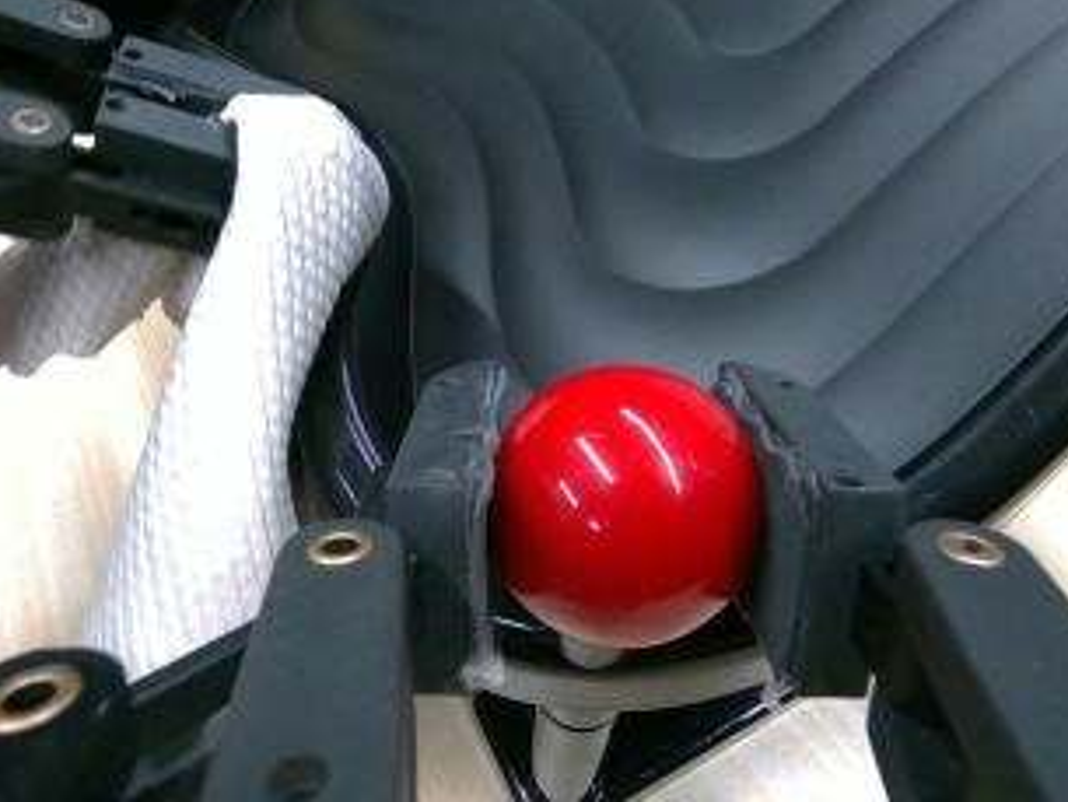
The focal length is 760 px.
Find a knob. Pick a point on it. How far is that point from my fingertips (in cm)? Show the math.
Where the fingertips would meet: at (601, 424), depth ≈ 11.2 cm
Knob: at (632, 502), depth ≈ 6.9 cm
Forward = object depth - fingertip depth = 6.9 - 11.2 = -4.3 cm
Right of the fingertips ≈ -0.1 cm
Down from the fingertips ≈ 0.5 cm
Straight-line distance = sqrt(forward^2 + right^2 + down^2) = sqrt((-4.3)^2 + (-0.1)^2 + 0.5^2) = 4.3 cm
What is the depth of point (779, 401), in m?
0.08
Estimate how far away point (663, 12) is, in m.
0.17
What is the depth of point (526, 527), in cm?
7.3
